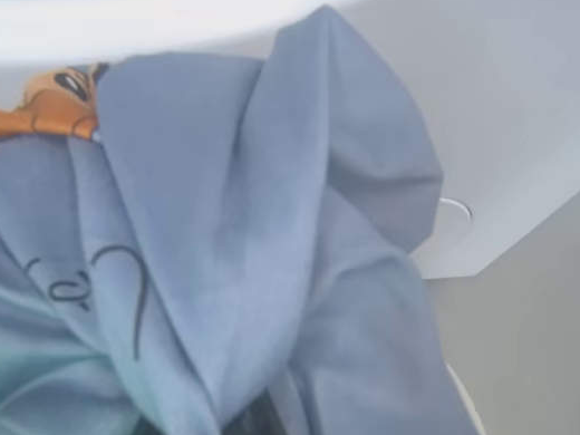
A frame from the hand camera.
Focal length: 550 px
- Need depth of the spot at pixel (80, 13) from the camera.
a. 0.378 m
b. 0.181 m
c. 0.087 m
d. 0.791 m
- b.
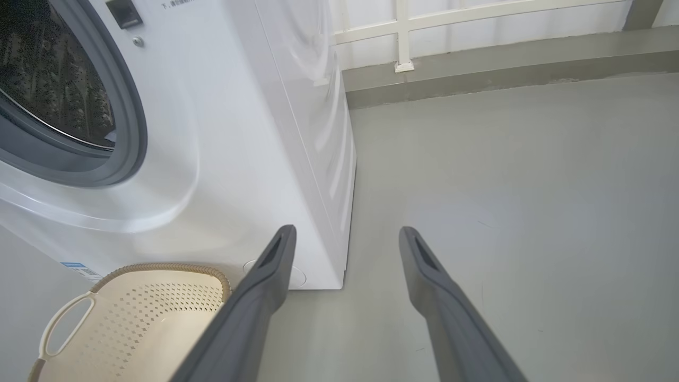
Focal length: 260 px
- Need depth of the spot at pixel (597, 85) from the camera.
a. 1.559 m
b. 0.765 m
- b.
